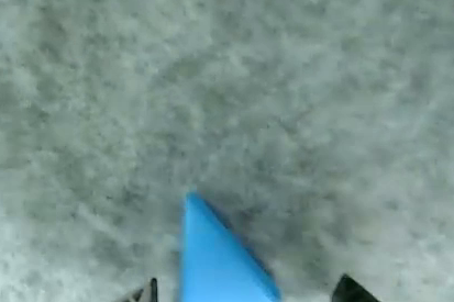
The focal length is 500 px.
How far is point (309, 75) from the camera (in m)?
0.107
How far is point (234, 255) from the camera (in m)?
0.121
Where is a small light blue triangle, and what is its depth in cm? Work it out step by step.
Pixel: (214, 281)
Edges: (179, 280), (277, 287)
Size in the image = √((277 − 179)² + (287 − 280)²) = 98 px
True size ≈ 2.5 cm
Depth = focal length × true size ÷ size in the image = 500 × 2.5 ÷ 98 = 12.8 cm
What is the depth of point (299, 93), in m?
0.109
